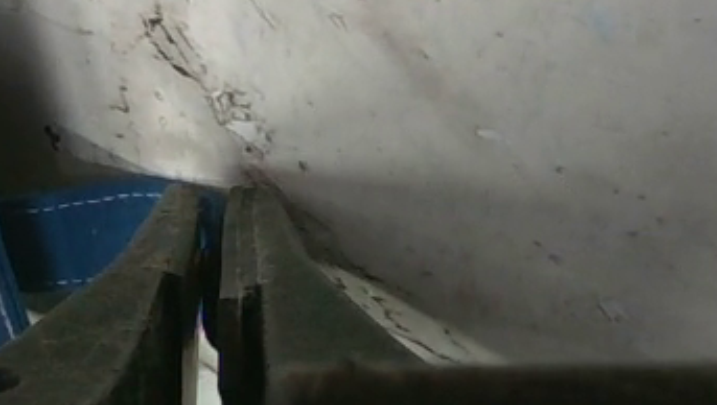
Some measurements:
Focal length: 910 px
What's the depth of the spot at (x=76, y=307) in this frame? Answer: 92 mm
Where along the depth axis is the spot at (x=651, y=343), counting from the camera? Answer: 125 mm
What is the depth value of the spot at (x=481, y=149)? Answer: 121 mm
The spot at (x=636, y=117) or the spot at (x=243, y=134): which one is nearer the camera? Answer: The spot at (x=636, y=117)
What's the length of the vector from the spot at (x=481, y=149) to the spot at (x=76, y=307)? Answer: 56 mm
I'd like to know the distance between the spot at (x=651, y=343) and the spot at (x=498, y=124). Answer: 35 mm
